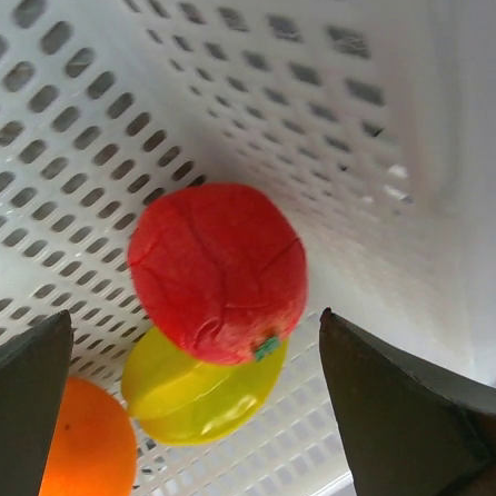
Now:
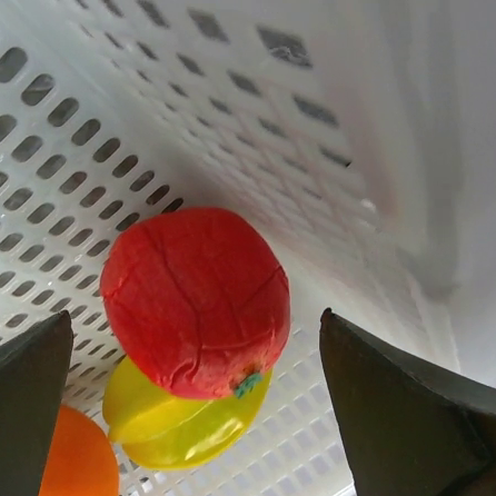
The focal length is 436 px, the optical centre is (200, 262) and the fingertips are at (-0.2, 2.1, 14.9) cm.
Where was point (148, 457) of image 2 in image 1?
[165, 433]
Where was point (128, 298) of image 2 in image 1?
[156, 262]
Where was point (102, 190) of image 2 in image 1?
[132, 163]
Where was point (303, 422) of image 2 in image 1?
[300, 412]
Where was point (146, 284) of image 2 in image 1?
[173, 247]
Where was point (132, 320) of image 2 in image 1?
[159, 283]
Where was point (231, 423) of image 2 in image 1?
[246, 399]
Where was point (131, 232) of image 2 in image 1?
[159, 203]
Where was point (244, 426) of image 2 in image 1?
[258, 403]
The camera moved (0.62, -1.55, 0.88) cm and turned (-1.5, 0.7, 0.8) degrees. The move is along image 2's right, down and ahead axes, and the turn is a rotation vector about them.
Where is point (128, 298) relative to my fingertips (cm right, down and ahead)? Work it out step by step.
In image 1: (156, 262)
Lens distortion: small
With the camera's turn undone = (156, 262) rotated by (1.5, -0.7, -0.8) degrees = (151, 251)
Shift in y = 251 − 298 = -47 px
Pixels from centre = 251 − 262 = -11 px
Depth = (focal length × move down − pixels from centre × move ahead) / shift = (436 × (-1.55) − (-11) × 0.88) / (-47) = (-675.8 − (-9.68)) / (-47) = -666.12 / (-47) = 14.2 cm
Right of the camera = (x − centre x) × depth / focal length = (128 − 200) × 14.2 / 436 = -2.3 cm
Down from the camera = (y − centre y) × depth / focal length = (298 − 262) × 14.2 / 436 = 1.2 cm
Offset = (right, down, depth) − fingertips = (-2.3, 1.2, 14.2) − (-0.2, 2.1, 14.9) = (-2.1, -0.9, -0.7) cm
Between the fingers? maybe
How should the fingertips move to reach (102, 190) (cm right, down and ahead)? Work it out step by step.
In image 1: (132, 163)
Lens distortion: small
With the camera's turn undone = (132, 163) rotated by (1.5, -0.7, -0.8) degrees = (125, 152)
Shift in y = 152 − 190 = -38 px
Pixels from centre = 152 − 262 = -110 px
Depth = (focal length × move down − pixels from centre × move ahead) / shift = (436 × (-1.55) − (-110) × 0.88) / (-38) = (-675.8 − (-96.8)) / (-38) = -579 / (-38) = 15.2 cm
Right of the camera = (x − centre x) × depth / focal length = (102 − 200) × 15.2 / 436 = -3.4 cm
Down from the camera = (y − centre y) × depth / focal length = (190 − 262) × 15.2 / 436 = -2.5 cm
Offset = (right, down, depth) − fingertips = (-3.4, -2.5, 15.2) − (-0.2, 2.1, 14.9) = (-3.2, -4.6, 0.3) cm
Between the fingers? no
